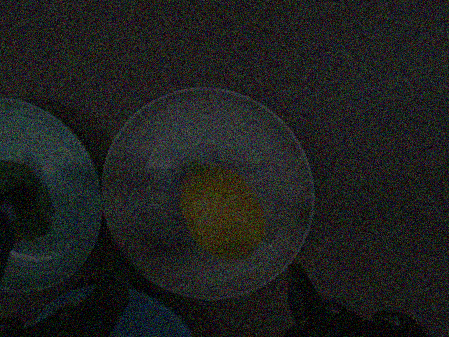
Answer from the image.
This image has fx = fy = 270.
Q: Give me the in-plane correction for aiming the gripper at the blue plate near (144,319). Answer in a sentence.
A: The in-plane displacement between the gripper axis and the blue plate near (144,319) amounts to 7.6 cm left and 11.4 cm down.
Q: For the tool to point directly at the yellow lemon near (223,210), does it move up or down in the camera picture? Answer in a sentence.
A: To face the yellow lemon near (223,210) head-on, the arm should shift in its camera frame up.
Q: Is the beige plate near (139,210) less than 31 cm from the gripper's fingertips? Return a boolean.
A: True
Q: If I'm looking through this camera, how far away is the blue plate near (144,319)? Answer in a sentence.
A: In this image, the depth of the blue plate near (144,319) is roughly 28.8 cm.
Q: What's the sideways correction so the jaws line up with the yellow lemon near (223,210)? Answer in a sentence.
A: The sideways correction needed to align the end effector with the yellow lemon near (223,210) is 0.9 cm right.
